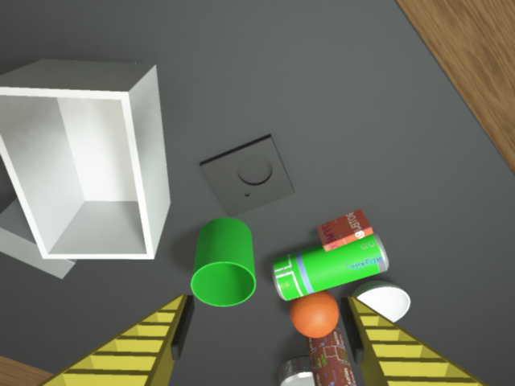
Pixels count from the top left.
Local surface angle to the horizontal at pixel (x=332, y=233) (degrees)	90
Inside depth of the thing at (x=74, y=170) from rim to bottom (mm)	85
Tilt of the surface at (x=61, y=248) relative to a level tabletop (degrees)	90
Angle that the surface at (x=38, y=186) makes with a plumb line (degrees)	0
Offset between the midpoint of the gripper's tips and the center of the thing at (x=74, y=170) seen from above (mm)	138
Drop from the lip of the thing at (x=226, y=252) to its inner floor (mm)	71
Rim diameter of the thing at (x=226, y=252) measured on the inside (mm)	66
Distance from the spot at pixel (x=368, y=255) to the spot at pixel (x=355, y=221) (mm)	41
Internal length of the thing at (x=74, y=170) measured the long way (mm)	141
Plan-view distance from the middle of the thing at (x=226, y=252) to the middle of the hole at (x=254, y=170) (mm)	107
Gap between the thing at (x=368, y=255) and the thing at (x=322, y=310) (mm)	12
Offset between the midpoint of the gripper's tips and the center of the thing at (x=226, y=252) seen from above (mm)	171
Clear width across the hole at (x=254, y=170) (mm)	37
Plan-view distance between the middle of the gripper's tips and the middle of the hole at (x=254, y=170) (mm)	69
